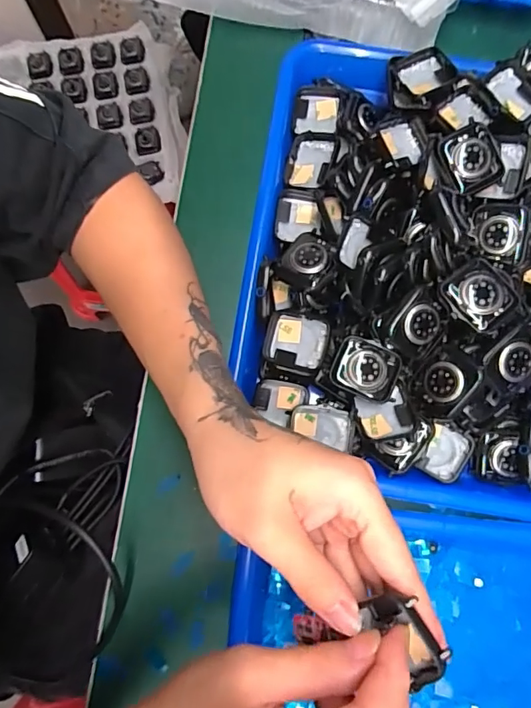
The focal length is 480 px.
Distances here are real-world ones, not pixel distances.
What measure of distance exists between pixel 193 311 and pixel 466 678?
0.929 feet

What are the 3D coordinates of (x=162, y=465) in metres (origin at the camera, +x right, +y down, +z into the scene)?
(-0.073, 0.079, 0.336)

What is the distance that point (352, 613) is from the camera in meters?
0.212

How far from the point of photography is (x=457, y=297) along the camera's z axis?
11.40 inches

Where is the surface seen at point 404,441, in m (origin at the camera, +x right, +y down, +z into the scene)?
(0.090, 0.056, 0.306)

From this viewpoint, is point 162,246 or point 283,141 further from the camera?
point 283,141

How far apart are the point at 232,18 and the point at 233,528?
40.2 cm

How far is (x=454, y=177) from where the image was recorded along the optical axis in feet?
1.047

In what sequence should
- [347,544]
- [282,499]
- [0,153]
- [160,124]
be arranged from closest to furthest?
[282,499]
[347,544]
[0,153]
[160,124]

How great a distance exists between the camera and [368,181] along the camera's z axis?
32.8cm

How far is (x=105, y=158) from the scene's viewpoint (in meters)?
0.316

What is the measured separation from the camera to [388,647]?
19.7 cm

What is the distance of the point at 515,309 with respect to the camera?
0.941 feet

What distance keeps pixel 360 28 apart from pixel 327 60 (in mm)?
42

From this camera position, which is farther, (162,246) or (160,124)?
(160,124)

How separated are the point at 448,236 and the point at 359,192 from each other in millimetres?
70

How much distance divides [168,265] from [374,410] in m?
0.163

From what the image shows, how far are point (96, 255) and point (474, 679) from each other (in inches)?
14.29

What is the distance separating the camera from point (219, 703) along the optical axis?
0.184 m

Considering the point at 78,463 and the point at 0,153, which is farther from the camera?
the point at 78,463

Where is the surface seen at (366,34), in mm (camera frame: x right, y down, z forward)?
(82, -260, 387)

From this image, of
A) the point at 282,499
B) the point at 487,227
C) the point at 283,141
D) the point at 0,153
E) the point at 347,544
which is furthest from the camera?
the point at 283,141

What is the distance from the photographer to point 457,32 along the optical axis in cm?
40.4
